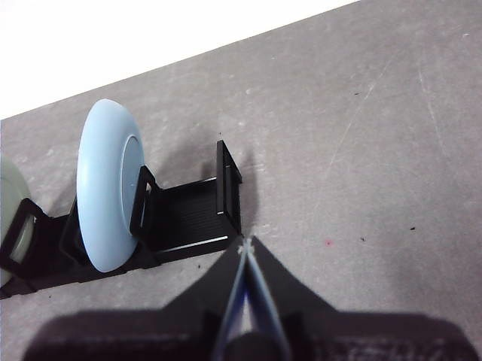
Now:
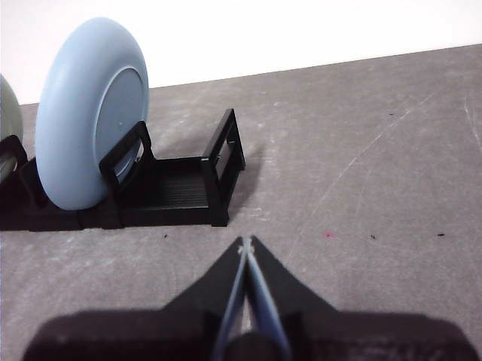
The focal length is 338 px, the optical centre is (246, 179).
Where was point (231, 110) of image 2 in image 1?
[221, 141]
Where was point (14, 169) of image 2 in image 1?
[34, 224]
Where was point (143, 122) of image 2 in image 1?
[144, 166]
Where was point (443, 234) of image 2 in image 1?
[414, 227]
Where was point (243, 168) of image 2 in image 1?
[241, 181]
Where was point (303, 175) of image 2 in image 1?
[295, 181]
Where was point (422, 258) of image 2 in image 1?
[401, 253]
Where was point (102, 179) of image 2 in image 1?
[133, 237]
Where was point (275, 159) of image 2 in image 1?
[266, 165]
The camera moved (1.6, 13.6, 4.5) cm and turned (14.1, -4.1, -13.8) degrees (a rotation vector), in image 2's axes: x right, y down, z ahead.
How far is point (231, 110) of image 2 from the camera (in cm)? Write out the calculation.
Match in image 1: (221, 141)
Lens distortion: small
With the camera's turn undone = (221, 141) rotated by (-14.1, 4.1, 13.8) degrees = (245, 222)
Parallax in y = 222 − 110 = 112 px
Pixels from centre = 222 − 179 = 43 px
Depth = (focal length × move down − pixels from centre × move ahead) / parallax = (338 × 13.6 − 43 × 4.5) / 112 = (4596.8 − 193.5) / 112 = 4403.3 / 112 = 39.3 cm
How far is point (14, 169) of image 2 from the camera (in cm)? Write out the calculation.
Match in image 1: (34, 224)
Lens distortion: small
With the camera's turn undone = (34, 224) rotated by (-14.1, 4.1, 13.8) degrees = (43, 258)
Parallax in y = 258 − 169 = 89 px
Pixels from centre = 258 − 179 = 79 px
Depth = (focal length × move down − pixels from centre × move ahead) / parallax = (338 × 13.6 − 79 × 4.5) / 89 = (4596.8 − 355.5) / 89 = 4241.3 / 89 = 47.7 cm
